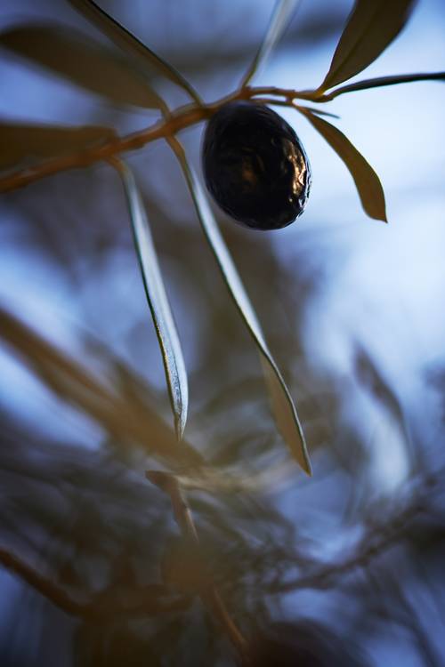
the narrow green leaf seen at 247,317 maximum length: 52 millimeters
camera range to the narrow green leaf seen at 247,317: 138 millimeters
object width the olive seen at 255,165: 14 millimeters
